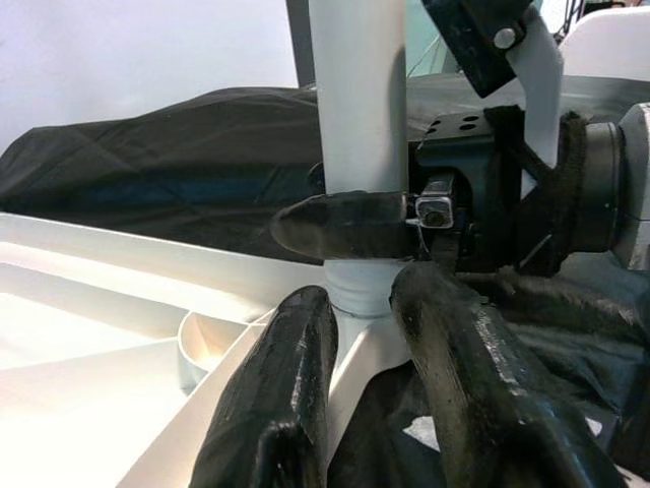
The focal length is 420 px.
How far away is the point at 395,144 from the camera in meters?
0.150

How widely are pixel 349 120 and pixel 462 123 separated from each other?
0.132 feet

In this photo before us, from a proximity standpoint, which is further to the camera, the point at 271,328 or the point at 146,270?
the point at 146,270

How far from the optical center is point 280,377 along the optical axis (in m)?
0.063

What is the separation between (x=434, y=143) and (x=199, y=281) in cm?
14.9

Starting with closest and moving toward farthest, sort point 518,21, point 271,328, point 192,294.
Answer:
point 271,328 → point 518,21 → point 192,294

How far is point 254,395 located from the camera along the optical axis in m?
0.061

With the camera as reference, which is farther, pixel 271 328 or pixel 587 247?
pixel 587 247

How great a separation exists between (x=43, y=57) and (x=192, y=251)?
0.509 m

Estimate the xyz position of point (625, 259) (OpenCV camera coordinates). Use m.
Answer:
(0.097, 0.005, 0.135)

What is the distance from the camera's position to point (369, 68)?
0.136m

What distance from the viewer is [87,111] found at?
602 millimetres

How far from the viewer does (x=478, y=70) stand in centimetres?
12.7

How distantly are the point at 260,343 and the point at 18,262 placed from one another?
0.291 meters

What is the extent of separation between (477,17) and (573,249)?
0.272 feet

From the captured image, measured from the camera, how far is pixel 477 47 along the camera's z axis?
12.2 centimetres

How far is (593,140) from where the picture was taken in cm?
13.0

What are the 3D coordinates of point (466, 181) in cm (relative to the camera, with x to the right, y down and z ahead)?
(4.6, -2.1, 13.8)

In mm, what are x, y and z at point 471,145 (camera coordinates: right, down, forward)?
(46, -31, 133)

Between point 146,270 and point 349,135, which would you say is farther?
point 146,270

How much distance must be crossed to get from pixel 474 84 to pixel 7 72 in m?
0.620

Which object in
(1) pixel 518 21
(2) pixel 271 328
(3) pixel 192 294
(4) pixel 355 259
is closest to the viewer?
(2) pixel 271 328

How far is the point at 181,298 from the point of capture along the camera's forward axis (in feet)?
0.727
